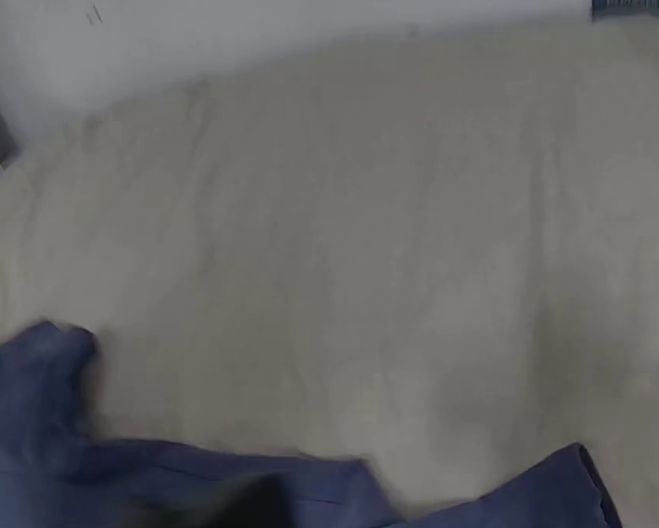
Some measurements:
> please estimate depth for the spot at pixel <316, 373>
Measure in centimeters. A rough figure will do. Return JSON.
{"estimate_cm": 30}
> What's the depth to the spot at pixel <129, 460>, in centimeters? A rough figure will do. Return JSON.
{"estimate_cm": 30}
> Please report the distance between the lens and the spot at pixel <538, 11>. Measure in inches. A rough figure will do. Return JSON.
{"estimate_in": 30}
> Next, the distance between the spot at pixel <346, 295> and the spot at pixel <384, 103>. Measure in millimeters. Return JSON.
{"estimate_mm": 325}
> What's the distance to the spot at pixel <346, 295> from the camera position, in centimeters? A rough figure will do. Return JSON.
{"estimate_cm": 34}
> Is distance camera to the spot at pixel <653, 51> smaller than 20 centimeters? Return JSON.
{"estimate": false}
